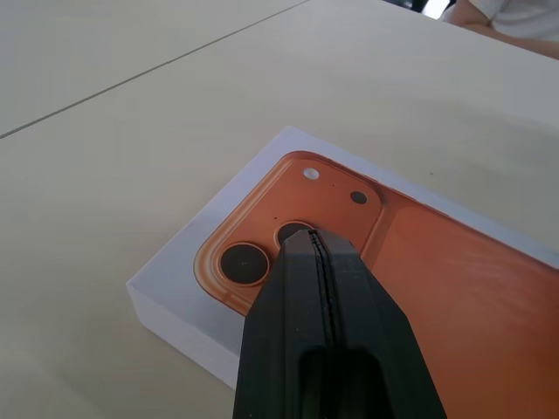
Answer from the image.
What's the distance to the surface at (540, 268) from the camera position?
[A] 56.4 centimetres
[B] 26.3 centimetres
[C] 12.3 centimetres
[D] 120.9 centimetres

[C]

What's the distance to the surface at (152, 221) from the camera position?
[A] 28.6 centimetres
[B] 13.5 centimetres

[B]

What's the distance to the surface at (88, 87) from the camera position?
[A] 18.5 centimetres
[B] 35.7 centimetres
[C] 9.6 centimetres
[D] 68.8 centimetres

[A]

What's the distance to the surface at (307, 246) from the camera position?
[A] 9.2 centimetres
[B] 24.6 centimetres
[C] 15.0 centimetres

[A]

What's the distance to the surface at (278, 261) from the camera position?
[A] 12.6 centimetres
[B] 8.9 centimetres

[B]

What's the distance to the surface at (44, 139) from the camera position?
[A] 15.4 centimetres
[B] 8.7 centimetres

[A]

